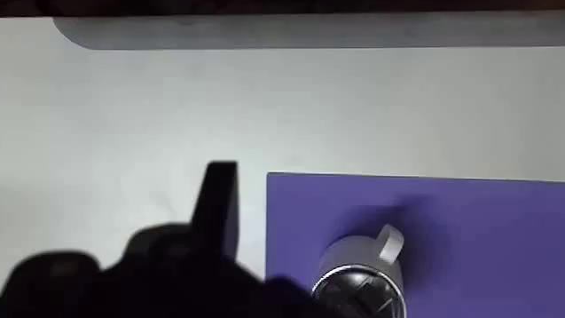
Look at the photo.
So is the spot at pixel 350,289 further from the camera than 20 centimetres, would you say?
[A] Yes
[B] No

[A]

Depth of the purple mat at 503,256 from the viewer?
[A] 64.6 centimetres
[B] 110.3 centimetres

[A]

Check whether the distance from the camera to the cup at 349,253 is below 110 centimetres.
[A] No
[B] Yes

[B]

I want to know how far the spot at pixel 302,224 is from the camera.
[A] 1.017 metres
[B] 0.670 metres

[B]

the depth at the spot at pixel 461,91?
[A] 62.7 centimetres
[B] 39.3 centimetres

[A]

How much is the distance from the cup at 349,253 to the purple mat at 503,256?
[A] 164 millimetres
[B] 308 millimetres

[A]

